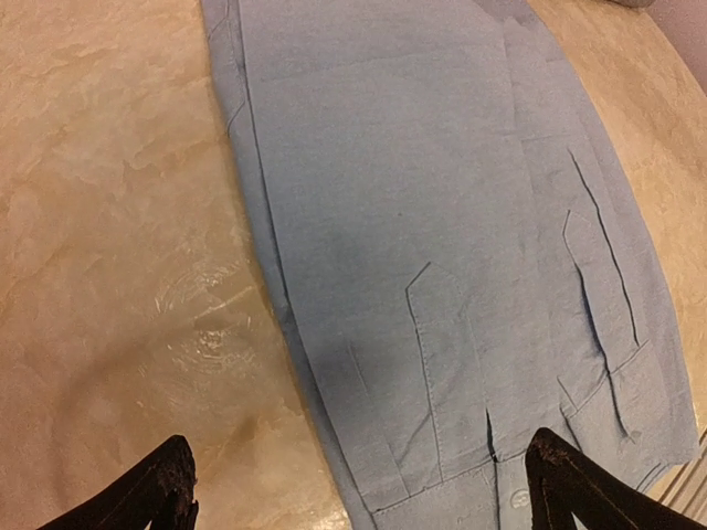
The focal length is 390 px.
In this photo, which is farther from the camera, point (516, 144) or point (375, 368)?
point (516, 144)

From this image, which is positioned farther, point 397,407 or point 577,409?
point 577,409

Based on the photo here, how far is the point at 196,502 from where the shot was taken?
15.3 centimetres

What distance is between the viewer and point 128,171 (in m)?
0.181

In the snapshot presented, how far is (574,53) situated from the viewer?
276 mm

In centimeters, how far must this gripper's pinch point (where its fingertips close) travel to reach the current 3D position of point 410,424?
8.9

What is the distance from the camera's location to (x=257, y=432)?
0.550 feet

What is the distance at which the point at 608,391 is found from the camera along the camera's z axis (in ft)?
0.667

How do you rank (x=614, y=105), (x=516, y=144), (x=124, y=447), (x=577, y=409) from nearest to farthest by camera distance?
(x=124, y=447) → (x=577, y=409) → (x=516, y=144) → (x=614, y=105)

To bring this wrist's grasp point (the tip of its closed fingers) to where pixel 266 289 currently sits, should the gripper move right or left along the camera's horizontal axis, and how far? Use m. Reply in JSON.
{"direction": "left", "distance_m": 0.043}

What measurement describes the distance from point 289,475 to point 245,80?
0.704 ft

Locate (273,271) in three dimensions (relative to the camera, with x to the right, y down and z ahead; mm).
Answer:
(-39, 3, 185)

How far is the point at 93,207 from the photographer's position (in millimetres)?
173

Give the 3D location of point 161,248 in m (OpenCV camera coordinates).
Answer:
(-0.095, -0.008, 0.177)

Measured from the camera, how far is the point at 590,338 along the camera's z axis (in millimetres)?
206

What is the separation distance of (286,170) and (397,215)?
0.202ft

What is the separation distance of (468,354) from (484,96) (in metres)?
0.167

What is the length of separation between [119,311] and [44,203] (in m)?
0.081

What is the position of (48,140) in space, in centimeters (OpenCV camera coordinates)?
(-18.2, -7.4, 17.4)

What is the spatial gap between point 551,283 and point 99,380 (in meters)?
0.247

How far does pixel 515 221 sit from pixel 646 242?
0.133m

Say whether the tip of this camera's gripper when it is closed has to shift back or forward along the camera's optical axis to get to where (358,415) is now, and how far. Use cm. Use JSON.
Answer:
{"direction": "forward", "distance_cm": 7.8}

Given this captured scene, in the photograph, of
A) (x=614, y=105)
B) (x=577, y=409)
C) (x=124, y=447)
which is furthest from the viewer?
(x=614, y=105)

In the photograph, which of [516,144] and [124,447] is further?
[516,144]

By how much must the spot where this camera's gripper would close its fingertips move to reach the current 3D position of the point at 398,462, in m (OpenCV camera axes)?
(0.020, 0.044, 0.078)

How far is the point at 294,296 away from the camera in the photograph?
18.2 cm

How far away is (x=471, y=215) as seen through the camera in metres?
0.203
